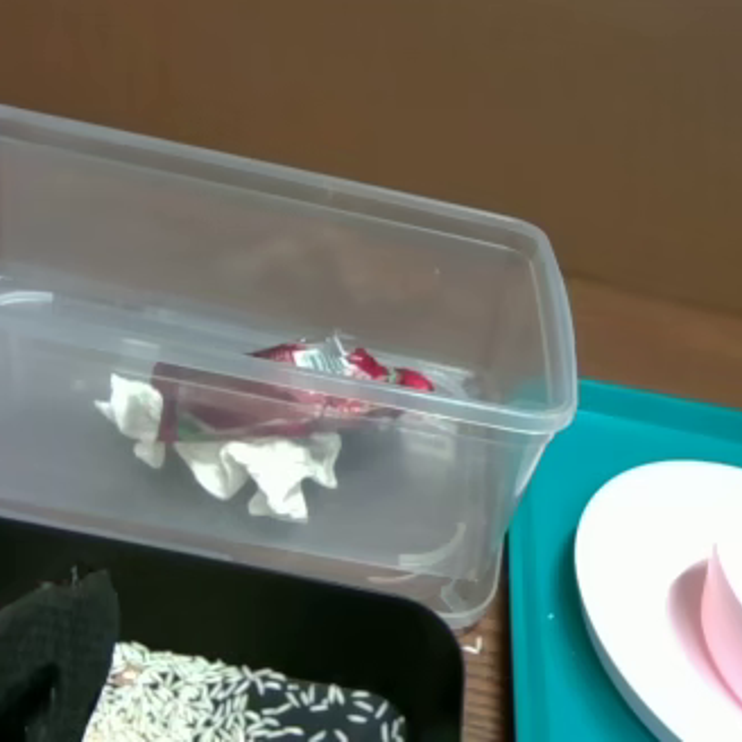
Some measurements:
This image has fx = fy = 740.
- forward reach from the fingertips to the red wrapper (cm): 16
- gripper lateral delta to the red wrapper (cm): 9 left
